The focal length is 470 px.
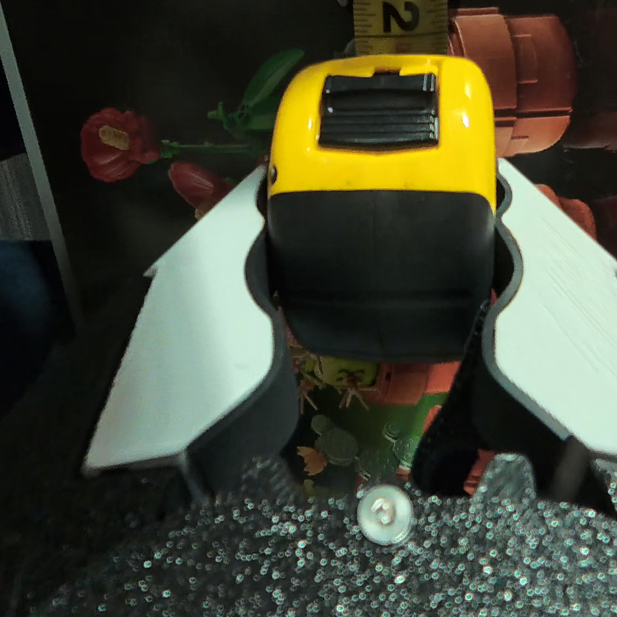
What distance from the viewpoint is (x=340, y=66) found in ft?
0.319

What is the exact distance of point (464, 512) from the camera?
5.5cm

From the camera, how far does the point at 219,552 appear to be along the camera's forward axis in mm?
57

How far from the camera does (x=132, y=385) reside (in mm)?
79

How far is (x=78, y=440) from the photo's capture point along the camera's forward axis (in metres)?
0.074

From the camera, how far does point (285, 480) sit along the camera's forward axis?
6.5 cm

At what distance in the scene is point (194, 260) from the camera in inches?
3.88

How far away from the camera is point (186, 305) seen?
90 mm

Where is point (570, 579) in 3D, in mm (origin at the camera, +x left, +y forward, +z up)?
(-27, 49, -26)

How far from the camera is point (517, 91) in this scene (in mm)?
131
